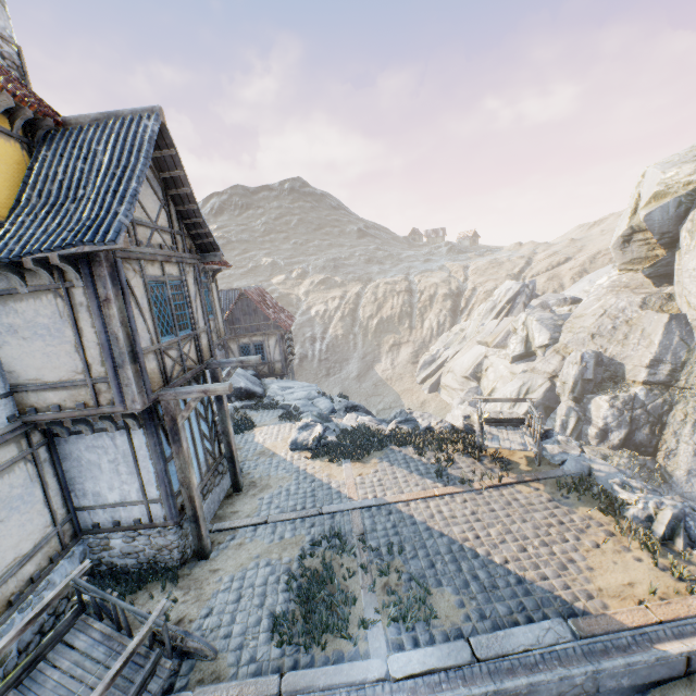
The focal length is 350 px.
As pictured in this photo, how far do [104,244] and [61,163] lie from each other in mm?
2940

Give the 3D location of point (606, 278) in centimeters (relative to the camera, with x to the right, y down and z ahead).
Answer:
(2363, -632, 3184)

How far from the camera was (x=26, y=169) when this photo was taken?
6.93 m

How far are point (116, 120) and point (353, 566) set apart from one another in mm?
10852

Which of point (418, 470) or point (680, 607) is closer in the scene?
point (680, 607)

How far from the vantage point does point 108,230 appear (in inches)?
230

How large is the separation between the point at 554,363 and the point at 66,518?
32.2 meters

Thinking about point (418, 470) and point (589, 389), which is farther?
point (589, 389)

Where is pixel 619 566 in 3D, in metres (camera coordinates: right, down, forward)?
(5.26, 4.23, 6.75)

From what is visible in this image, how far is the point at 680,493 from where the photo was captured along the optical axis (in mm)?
19812

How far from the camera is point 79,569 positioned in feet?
18.5

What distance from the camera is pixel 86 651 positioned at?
17.9 ft

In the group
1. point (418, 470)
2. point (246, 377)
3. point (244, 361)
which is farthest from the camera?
point (246, 377)

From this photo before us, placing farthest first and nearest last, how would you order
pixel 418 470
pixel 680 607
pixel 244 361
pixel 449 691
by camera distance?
pixel 418 470 > pixel 244 361 > pixel 680 607 > pixel 449 691

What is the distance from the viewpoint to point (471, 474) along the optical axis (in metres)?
10.2

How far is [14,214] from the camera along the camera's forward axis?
250 inches

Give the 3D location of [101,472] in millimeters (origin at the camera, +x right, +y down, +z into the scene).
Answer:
(-5405, 2733, 7637)

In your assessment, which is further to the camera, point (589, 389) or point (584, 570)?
point (589, 389)

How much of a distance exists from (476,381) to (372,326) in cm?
2169

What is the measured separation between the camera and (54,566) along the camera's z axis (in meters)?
7.04

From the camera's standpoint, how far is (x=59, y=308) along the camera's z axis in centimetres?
633

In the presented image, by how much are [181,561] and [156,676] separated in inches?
112

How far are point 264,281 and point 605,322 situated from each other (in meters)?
61.1
